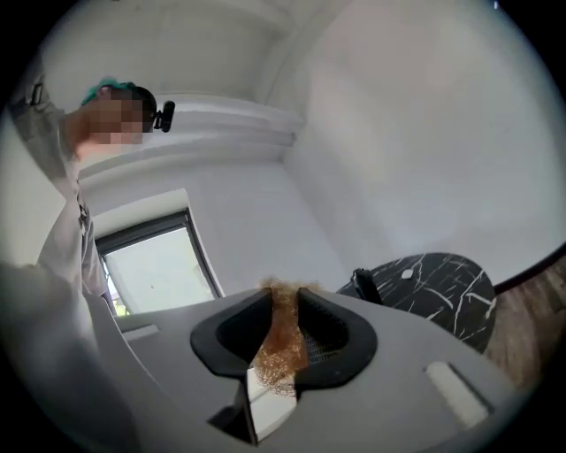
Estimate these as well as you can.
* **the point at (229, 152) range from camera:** 101.9 centimeters
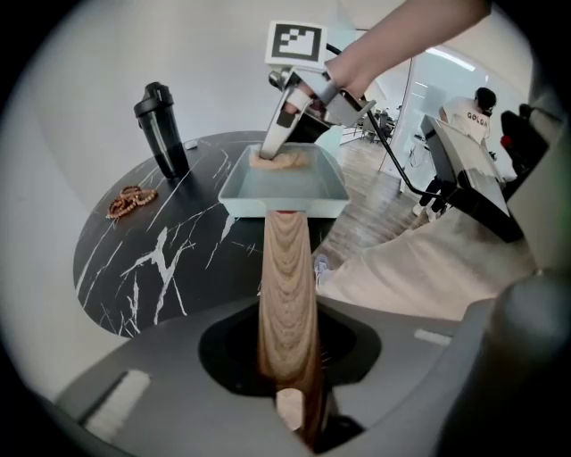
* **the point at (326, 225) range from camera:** 16.9 centimeters
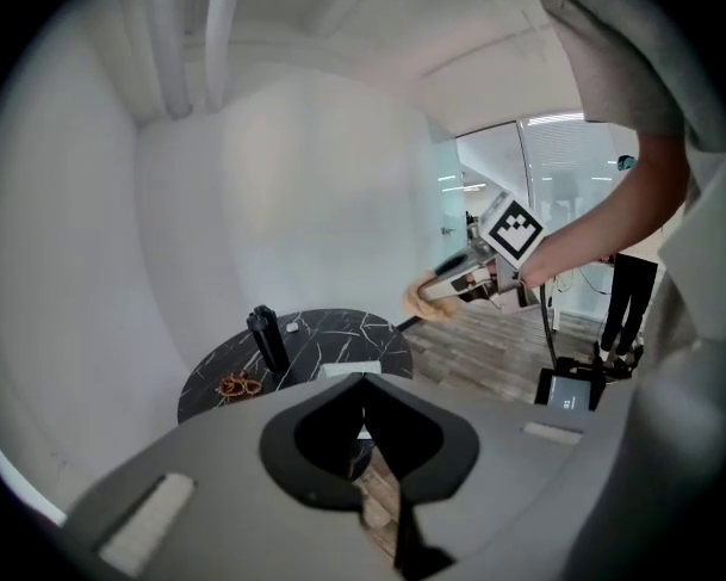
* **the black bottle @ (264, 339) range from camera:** 45.4 centimeters
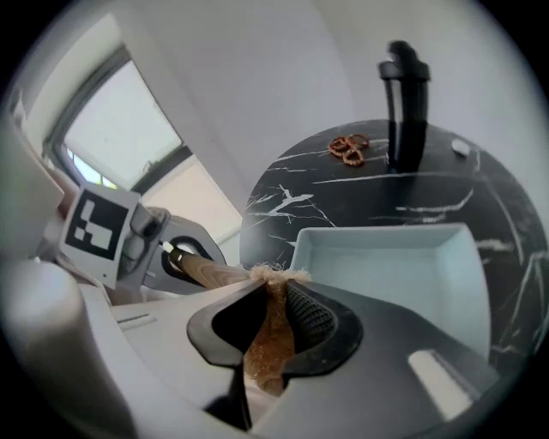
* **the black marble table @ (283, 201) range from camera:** 25.0 centimeters
